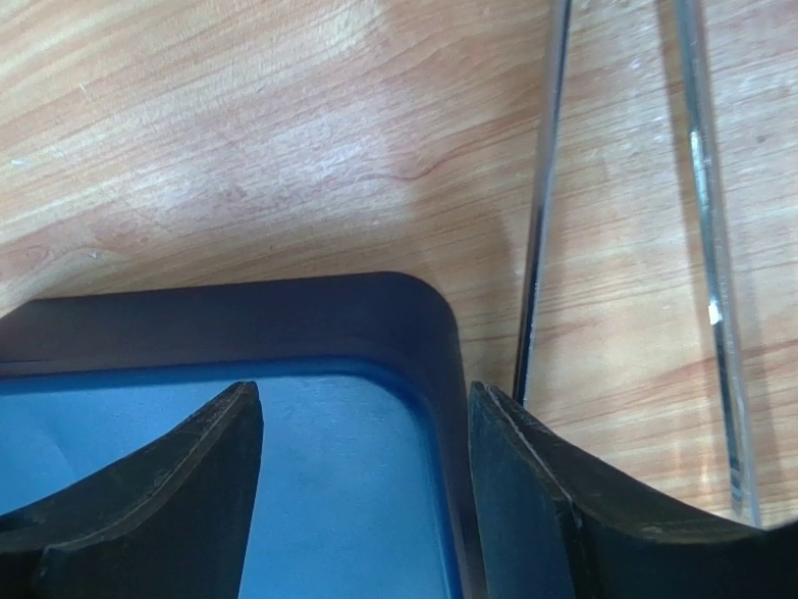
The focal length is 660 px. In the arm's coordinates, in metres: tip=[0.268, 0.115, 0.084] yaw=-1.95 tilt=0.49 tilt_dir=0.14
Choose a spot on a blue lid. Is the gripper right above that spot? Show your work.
Blue lid: at (27, 436)
Where the gripper would land: (384, 352)
Gap right in the image ≈ -0.105 m
Gap up in the image ≈ -0.033 m
Image right, in the arm's axes = (cos(yaw), sin(yaw)) = (cos(-1.95), sin(-1.95)) = (-0.370, -0.929)
Image up, in the arm's axes = (-sin(yaw), cos(yaw)) = (0.929, -0.370)
Move = gap right * image right + gap up * image up = -0.105 * (-0.370, -0.929) + (-0.033) * (0.929, -0.370) = (0.008, 0.110) m
New position = tip + move = (0.268, 0.115) + (0.008, 0.110) = (0.276, 0.225) m
Distance to move = sqrt(0.008^2 + 0.110^2) = 0.110 m
Lined up (within 0.02 m)? 0.110 >= 0.02, so no
